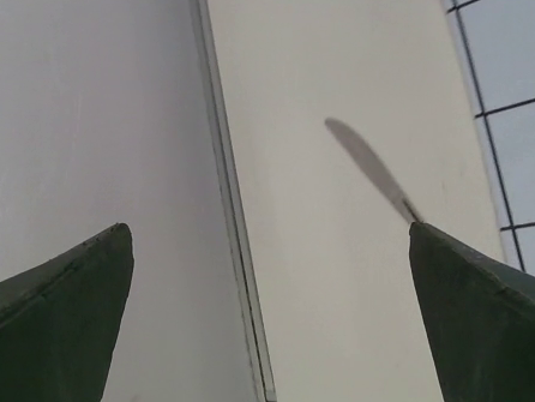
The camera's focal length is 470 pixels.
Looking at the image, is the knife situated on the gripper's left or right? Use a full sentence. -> The knife is positioned to the gripper's right.
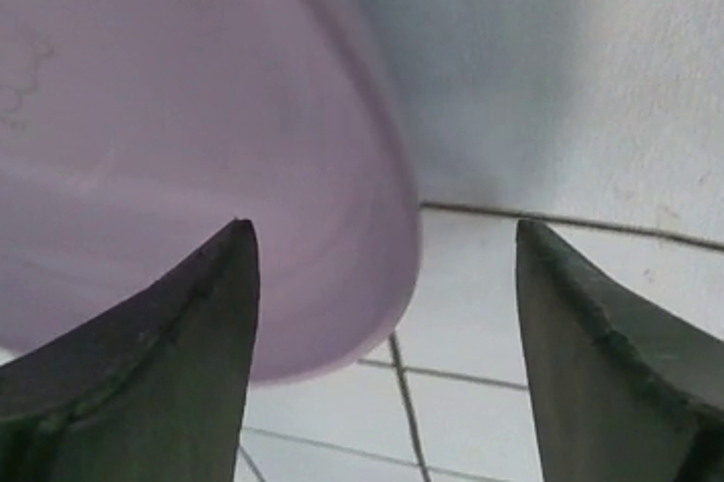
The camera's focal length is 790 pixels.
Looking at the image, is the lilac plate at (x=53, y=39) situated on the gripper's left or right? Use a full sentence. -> The lilac plate is positioned to the gripper's left.
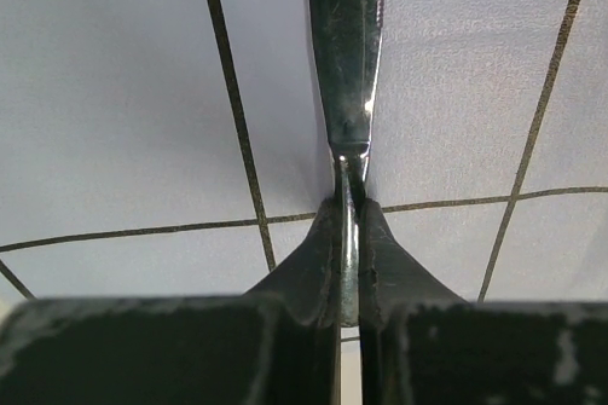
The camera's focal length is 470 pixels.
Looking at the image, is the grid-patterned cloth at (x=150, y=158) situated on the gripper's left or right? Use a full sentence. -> The grid-patterned cloth is positioned to the gripper's left.
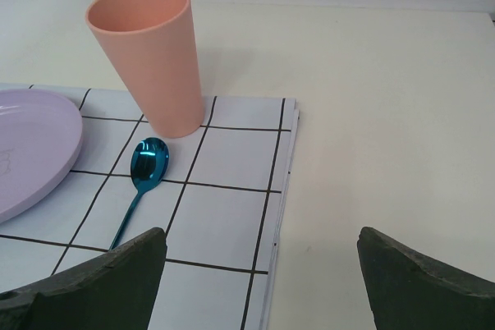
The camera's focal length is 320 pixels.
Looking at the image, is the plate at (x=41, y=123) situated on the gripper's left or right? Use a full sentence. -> The plate is positioned to the gripper's left.
